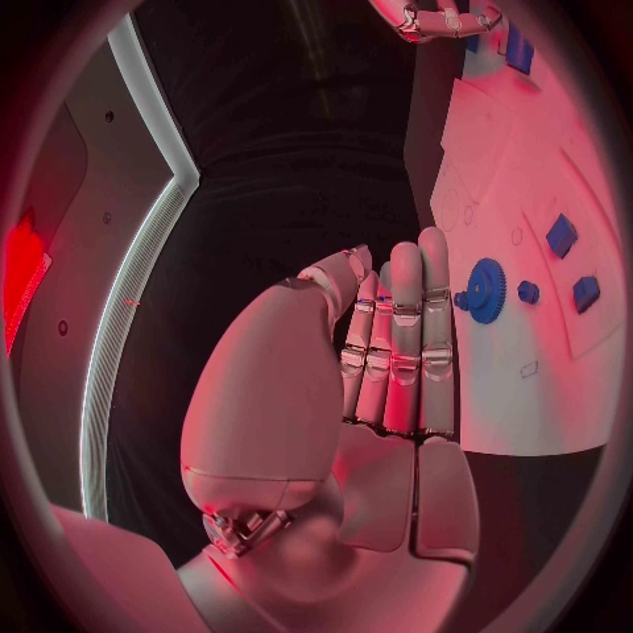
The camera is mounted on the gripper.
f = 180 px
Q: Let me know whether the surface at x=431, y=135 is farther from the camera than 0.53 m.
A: No.
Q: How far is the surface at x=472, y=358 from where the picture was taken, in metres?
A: 0.186 m.
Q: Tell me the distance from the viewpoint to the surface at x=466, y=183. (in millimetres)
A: 179 mm.
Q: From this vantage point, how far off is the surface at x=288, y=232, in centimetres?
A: 80.1 cm.
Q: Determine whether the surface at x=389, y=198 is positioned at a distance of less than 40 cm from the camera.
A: No.
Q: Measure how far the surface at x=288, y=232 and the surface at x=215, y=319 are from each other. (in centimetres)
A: 46.3 cm.
